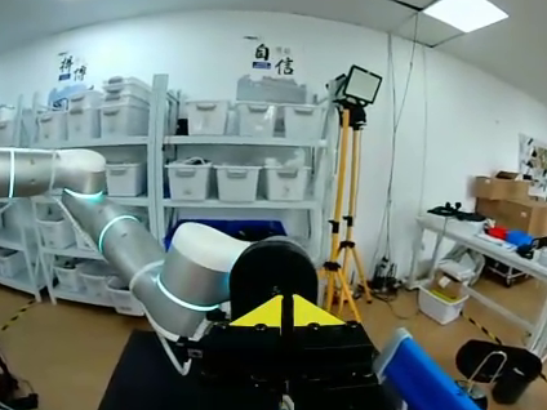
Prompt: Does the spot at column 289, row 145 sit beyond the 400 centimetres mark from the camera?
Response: no

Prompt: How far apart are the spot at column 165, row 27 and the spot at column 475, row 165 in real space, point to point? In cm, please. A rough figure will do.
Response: 371 centimetres

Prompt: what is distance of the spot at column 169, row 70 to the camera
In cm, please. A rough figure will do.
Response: 205 centimetres

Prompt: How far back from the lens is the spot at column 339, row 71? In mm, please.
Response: 2239 millimetres

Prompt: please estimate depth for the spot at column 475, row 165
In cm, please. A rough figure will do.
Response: 264 centimetres

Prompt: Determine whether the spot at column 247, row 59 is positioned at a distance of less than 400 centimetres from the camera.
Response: yes

